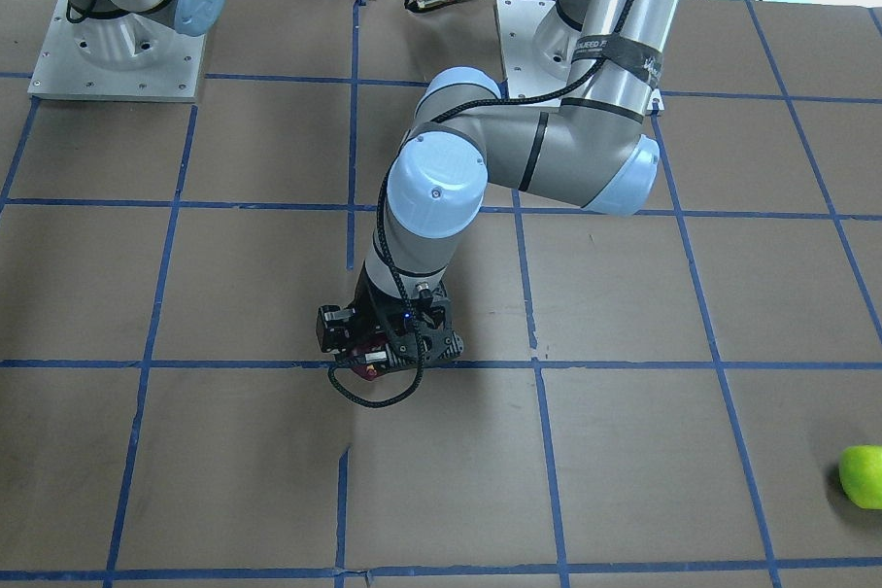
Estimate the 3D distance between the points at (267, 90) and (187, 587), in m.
0.714
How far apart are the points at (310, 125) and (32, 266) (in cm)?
43.4
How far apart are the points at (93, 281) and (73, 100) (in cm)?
32.4
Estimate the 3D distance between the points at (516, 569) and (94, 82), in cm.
91.5
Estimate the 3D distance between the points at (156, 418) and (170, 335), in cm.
10.9
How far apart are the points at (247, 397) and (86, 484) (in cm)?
19.9
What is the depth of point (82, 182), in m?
0.975
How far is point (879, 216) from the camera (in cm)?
99.9
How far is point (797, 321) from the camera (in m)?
0.912
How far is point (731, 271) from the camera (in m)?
0.947
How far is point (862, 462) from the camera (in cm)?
76.0
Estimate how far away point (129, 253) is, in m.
0.915
